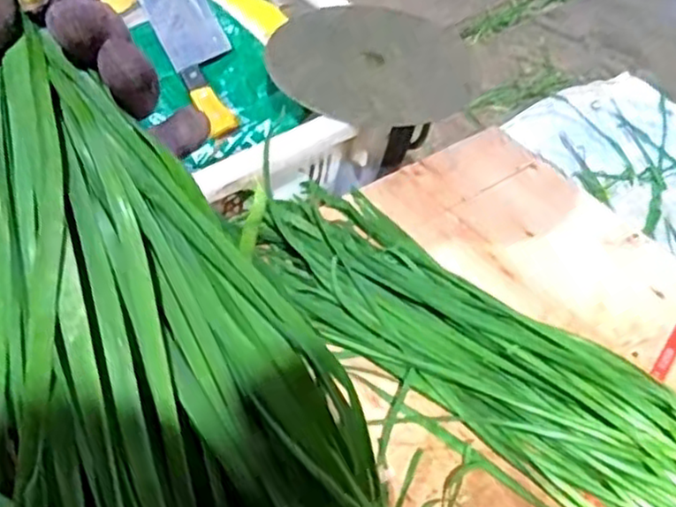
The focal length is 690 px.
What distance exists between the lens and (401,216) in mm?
679

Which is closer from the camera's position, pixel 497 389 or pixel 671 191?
pixel 497 389

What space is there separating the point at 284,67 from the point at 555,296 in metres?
0.325

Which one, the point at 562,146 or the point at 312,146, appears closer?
the point at 312,146

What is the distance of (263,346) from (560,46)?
1234 millimetres

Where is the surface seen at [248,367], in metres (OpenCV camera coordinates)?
(-0.038, 0.048, 0.291)

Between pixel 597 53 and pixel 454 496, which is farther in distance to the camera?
pixel 597 53

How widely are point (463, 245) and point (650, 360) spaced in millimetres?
185

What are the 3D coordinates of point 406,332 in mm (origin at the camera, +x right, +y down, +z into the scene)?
(53, 63, 554)

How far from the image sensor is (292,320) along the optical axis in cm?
31.3

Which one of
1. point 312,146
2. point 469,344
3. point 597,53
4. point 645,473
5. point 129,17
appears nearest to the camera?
point 645,473

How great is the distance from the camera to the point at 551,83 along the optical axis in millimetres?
1259

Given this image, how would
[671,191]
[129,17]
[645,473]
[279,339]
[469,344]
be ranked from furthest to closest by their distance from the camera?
1. [671,191]
2. [129,17]
3. [469,344]
4. [645,473]
5. [279,339]

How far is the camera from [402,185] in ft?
2.323

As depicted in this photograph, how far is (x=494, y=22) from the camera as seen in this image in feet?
4.665

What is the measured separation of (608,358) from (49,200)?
1.472 ft

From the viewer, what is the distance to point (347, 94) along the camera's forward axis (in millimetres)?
635

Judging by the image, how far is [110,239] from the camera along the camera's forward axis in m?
0.247

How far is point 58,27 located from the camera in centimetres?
23.9

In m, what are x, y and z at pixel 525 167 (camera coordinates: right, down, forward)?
(0.197, -0.091, 0.750)

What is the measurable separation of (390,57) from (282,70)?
0.111 m

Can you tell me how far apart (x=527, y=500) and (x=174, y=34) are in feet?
1.866

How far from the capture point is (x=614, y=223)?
2.311 feet
